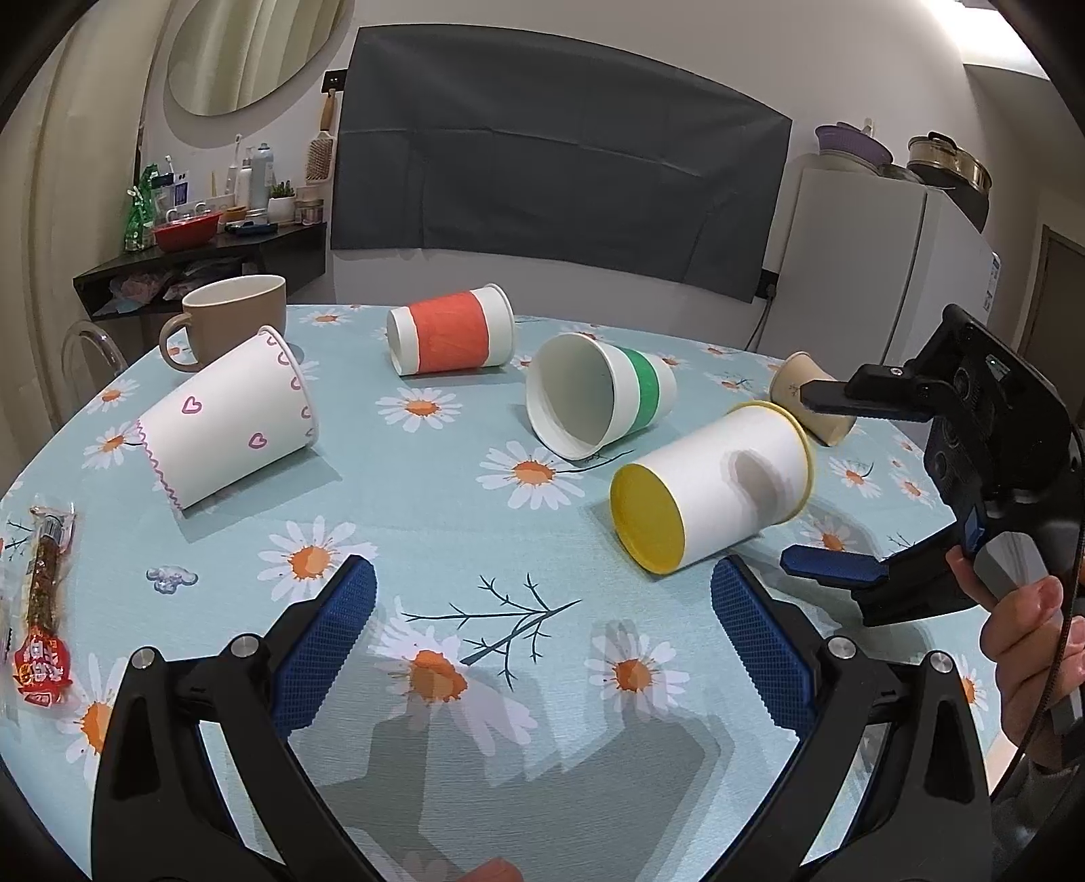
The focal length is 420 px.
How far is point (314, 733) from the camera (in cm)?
9.8
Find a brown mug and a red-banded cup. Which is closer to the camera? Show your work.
Brown mug: at (226, 318), depth ≈ 24.5 cm
Red-banded cup: at (450, 336), depth ≈ 30.1 cm
Compare the depths: 24.5 < 30.1
Closer: brown mug
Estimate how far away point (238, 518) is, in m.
0.17
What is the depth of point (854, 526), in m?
0.24
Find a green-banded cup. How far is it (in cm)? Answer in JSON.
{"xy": [601, 397], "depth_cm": 26.7}
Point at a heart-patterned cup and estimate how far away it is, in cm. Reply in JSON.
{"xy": [226, 423], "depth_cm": 15.4}
